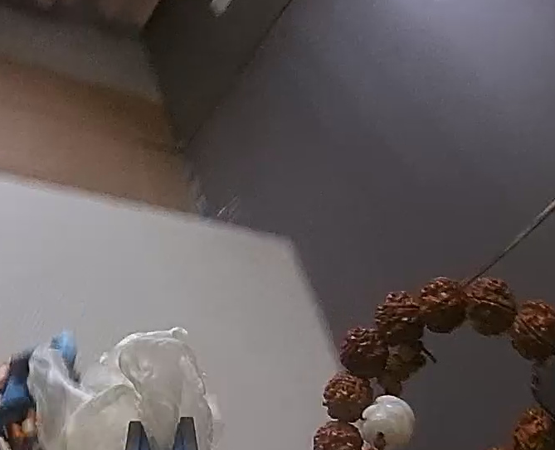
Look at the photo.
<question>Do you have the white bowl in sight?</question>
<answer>No.</answer>
<question>How far is the single pale bead from where the picture was taken? Use millimetres.</question>
<answer>151mm.</answer>
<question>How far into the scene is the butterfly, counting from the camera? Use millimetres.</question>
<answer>Not in frame.</answer>
<question>Which of point [229, 315] or point [316, 38] is the shorter distance from the camera?</question>
<answer>Point [229, 315].</answer>
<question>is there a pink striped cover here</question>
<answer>No.</answer>
